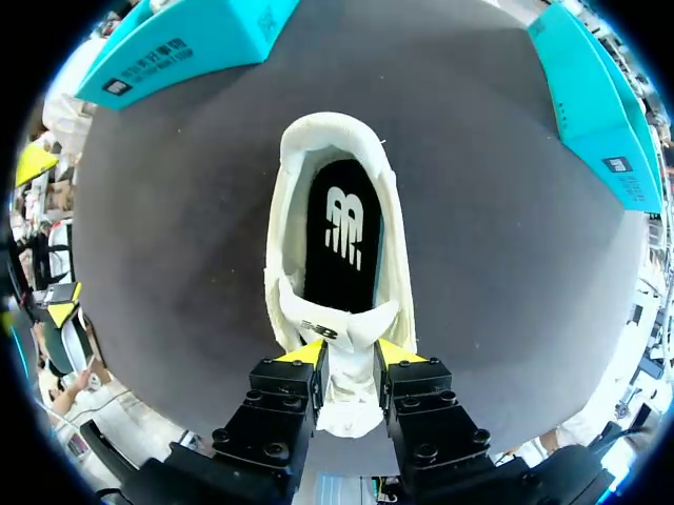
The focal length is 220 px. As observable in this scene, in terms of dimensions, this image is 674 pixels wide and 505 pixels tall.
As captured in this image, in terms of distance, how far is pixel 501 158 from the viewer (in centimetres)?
18.8

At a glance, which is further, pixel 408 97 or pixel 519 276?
pixel 519 276

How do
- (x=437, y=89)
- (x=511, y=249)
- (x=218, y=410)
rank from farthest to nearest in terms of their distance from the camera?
1. (x=218, y=410)
2. (x=511, y=249)
3. (x=437, y=89)

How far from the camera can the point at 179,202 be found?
0.195 metres

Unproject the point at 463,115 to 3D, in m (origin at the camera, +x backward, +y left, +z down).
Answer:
(-0.181, -0.121, -0.156)

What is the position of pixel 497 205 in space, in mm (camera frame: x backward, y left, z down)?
(-197, -157, -57)

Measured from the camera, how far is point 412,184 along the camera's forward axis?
7.68 inches

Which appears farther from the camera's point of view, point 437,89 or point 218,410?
point 218,410

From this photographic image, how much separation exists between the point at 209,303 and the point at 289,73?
10.89 inches

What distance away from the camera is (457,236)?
20.3 cm

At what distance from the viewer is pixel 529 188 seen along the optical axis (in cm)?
19.3

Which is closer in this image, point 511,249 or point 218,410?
point 511,249

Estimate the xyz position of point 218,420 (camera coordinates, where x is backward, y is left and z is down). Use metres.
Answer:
(-0.254, 0.230, 0.279)

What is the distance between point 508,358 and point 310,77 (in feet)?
1.398

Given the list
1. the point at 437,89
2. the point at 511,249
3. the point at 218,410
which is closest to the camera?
the point at 437,89

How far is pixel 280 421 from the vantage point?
0.057m

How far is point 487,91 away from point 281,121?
0.243 metres

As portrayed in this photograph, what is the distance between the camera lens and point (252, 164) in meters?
0.191

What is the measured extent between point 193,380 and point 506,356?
1.508 ft

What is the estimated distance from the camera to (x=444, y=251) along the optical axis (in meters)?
0.206

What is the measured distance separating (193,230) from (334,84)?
0.219 m

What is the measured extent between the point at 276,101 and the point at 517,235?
0.992 feet

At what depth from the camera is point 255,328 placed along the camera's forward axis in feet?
0.720
